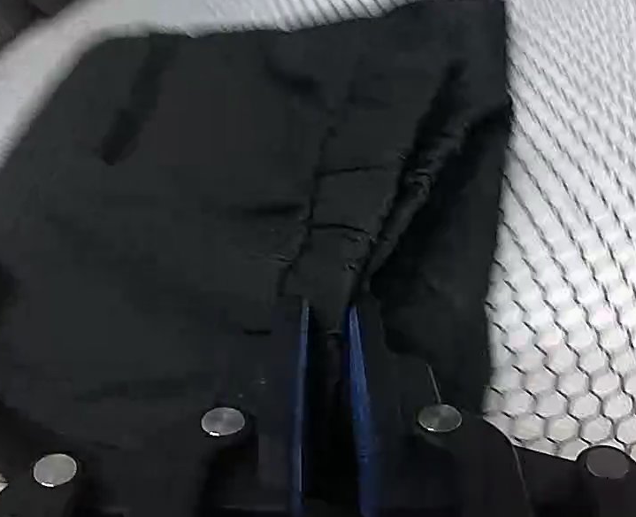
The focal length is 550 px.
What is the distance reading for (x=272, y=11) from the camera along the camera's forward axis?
0.385 meters

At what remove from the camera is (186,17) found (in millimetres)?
449

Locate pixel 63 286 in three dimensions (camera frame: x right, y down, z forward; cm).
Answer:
(-11.6, 1.6, 23.0)

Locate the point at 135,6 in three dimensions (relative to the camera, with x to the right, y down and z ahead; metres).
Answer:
(-0.202, -0.270, 0.527)

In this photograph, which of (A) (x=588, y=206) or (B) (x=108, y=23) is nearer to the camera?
(A) (x=588, y=206)

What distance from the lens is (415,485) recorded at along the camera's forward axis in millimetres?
73

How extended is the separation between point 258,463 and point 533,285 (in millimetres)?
148

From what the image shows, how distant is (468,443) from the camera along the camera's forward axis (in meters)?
0.079

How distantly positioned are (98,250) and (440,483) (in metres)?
0.201

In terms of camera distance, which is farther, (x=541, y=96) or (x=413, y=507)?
(x=541, y=96)

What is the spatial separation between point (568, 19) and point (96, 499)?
298mm

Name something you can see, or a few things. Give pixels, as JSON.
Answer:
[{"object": "pants", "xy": [210, 209]}]

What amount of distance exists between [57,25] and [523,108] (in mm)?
626

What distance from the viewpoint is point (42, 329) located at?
8.76 inches

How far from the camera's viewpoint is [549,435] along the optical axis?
16.5 cm

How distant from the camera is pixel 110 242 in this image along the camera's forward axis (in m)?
0.234

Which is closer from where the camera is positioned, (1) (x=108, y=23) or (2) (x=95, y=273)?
(2) (x=95, y=273)

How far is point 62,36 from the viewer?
0.579m
